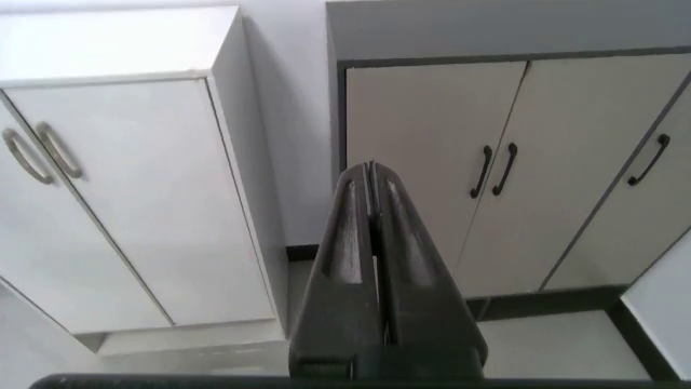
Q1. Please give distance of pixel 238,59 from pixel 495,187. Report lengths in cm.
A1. 60.3 centimeters

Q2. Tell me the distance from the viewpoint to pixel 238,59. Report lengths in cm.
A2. 69.7 centimeters

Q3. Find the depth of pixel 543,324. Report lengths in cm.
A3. 114.0 centimeters

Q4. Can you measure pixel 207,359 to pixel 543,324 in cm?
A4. 105.6 centimeters

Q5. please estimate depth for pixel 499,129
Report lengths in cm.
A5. 66.0 centimeters

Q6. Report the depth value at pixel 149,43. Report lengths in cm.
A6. 58.5 centimeters

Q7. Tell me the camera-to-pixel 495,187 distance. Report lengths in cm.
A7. 77.7 centimeters

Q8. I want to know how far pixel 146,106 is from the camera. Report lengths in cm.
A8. 54.9 centimeters

